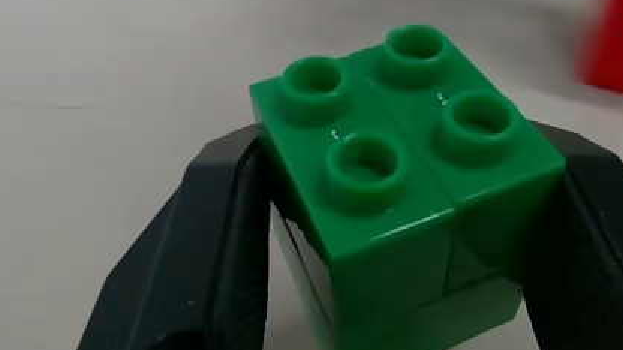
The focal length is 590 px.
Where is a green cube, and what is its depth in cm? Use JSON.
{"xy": [400, 183], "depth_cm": 7.0}
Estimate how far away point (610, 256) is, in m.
0.063
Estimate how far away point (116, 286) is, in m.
0.064
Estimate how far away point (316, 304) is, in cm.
8.3
